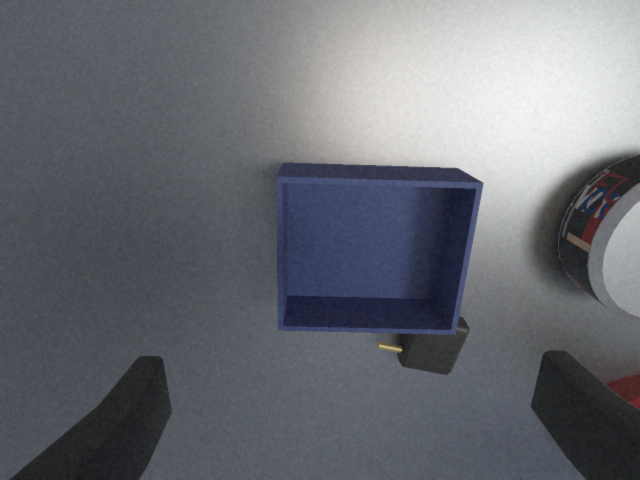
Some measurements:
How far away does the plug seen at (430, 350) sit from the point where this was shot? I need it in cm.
Around 23.5 centimeters
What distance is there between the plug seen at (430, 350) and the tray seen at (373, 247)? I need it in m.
Around 0.072 meters
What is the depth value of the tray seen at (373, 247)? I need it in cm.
Around 22.2 centimeters
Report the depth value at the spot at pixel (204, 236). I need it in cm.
Around 22.2 centimeters
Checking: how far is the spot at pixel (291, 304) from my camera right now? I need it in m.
Around 0.223 meters
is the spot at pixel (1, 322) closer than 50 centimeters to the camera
Yes
